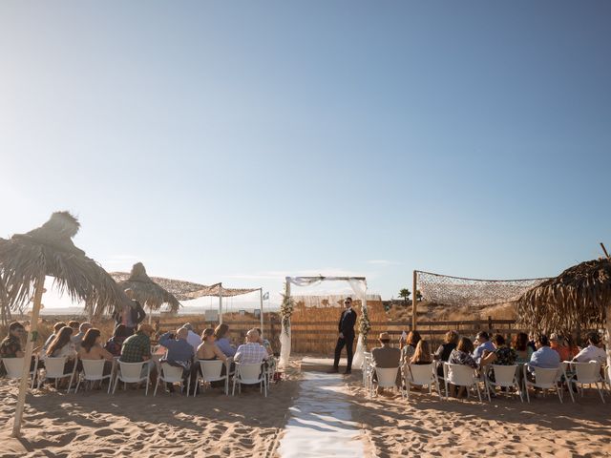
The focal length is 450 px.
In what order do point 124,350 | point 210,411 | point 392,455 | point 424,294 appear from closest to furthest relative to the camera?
point 392,455 → point 210,411 → point 124,350 → point 424,294

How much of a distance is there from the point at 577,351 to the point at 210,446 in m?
8.07

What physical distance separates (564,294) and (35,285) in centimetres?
796

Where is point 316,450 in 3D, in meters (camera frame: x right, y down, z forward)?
(0.11, 2.32, 4.68)

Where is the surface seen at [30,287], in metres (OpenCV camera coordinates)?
(-3.27, 0.70, 5.32)

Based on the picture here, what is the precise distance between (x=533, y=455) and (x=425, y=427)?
1.34 m

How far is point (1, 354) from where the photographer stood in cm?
800

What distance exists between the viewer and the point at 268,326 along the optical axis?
16.0 m

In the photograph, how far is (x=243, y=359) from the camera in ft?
25.1

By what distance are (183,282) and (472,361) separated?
1085 cm

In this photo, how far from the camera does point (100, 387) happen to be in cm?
805

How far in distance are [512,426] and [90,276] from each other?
5698 millimetres

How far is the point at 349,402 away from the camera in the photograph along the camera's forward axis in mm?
7285

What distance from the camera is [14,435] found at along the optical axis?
16.7ft

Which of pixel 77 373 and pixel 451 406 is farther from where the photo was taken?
pixel 77 373

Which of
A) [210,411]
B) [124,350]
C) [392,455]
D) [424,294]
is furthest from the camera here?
[424,294]

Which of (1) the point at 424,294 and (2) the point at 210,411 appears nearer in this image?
(2) the point at 210,411

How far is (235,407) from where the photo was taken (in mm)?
6668

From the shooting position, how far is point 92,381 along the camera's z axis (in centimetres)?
799

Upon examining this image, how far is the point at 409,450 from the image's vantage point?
4.78 meters

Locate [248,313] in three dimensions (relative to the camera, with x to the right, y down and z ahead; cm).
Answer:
(-246, 365, 1939)

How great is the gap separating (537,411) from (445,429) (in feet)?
6.13

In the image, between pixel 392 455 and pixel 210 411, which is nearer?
pixel 392 455
